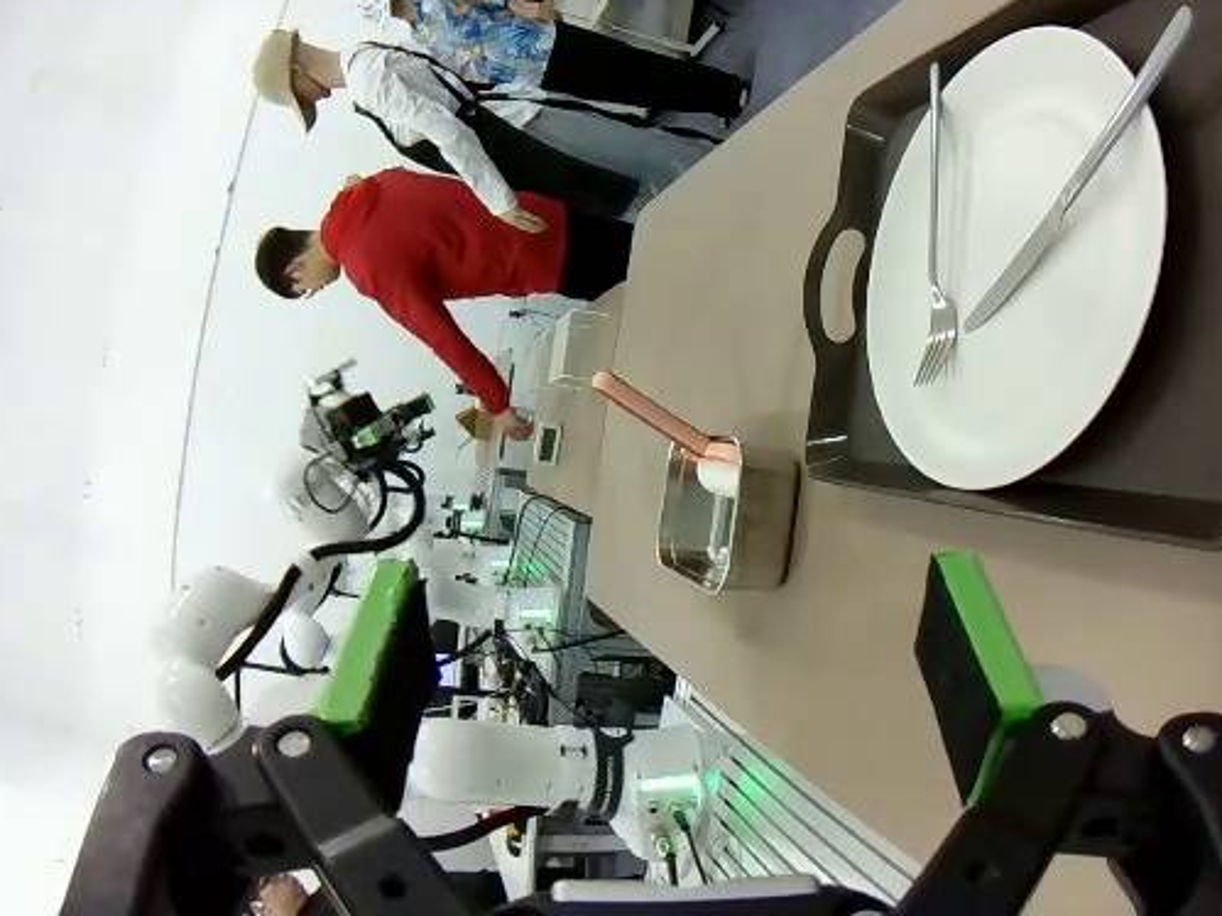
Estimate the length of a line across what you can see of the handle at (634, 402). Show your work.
Actual span ≈ 11.0 cm
Opposite edges: (595, 376), (707, 451)
Span in pixels = √((707 - 595)² + (451 - 376)²) = 135 px
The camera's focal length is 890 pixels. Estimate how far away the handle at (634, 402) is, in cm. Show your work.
Depth = focal length · actual span / span in pixels = 890 · 11.0 / 135 = 72.5 cm
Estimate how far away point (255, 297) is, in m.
3.89
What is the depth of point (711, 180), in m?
1.05
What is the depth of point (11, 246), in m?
3.44
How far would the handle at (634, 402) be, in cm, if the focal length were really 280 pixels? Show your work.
Depth = focal length · actual span / span in pixels = 280 · 11.0 / 135 = 22.8 cm
